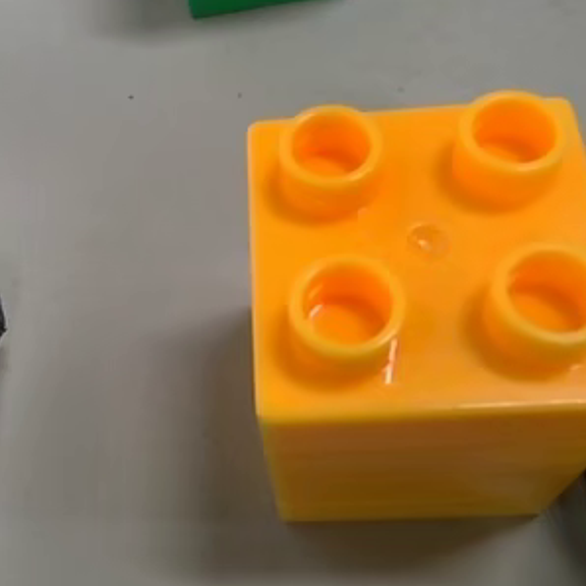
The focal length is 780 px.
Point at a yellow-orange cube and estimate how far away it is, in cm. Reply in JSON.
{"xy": [439, 303], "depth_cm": 7.1}
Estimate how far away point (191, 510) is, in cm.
9.2
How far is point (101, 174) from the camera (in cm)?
12.1
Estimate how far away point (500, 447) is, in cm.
7.3
